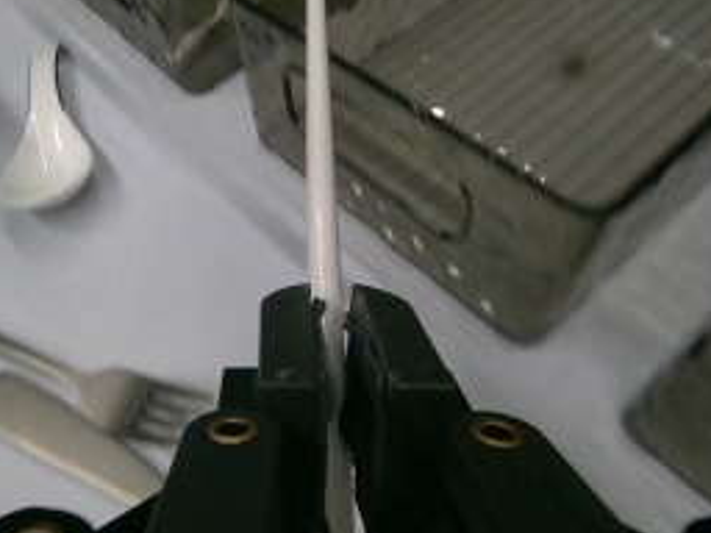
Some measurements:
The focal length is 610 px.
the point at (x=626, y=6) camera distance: 313 millimeters
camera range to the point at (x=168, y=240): 245 millimeters
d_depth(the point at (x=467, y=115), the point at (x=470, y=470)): 214 millimeters
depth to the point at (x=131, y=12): 283 millimeters
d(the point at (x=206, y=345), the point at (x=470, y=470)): 169 millimeters
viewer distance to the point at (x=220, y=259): 239 millimeters
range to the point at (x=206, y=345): 219 millimeters
